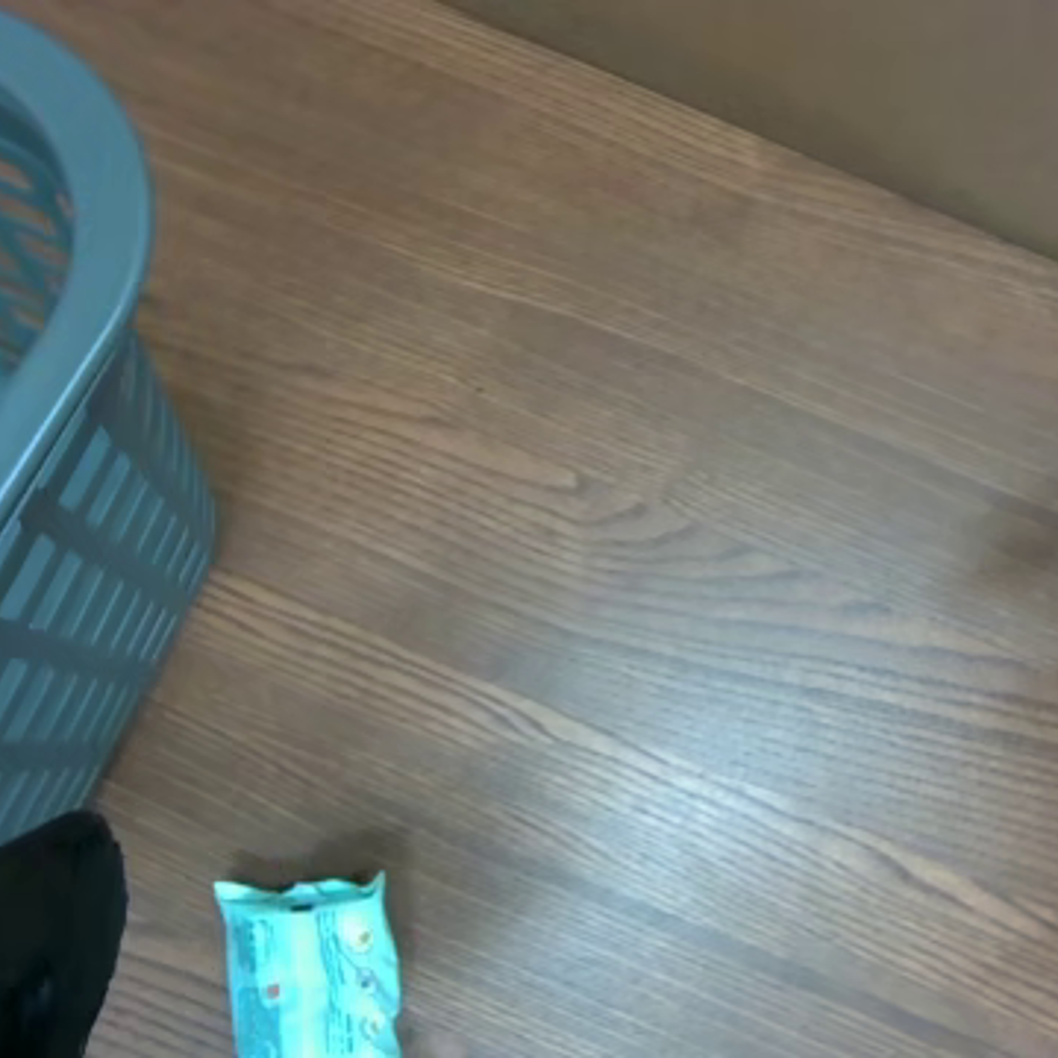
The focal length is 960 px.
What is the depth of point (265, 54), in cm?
56.9
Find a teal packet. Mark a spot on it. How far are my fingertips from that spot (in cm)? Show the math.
Where the fingertips would meet: at (605, 871), depth ≈ 9.5 cm
Teal packet: at (304, 936), depth ≈ 41.1 cm
Forward = object depth − fingertip depth = 41.1 − 9.5 = 31.6 cm
Right of the fingertips ≈ -13.4 cm
Down from the fingertips ≈ 14.0 cm
Distance = √(forward² + right² + down²) = √(31.6² + (-13.4)² + 14.0²) = 37.1 cm
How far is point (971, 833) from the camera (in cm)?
49.5
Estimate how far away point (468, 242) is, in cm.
55.2
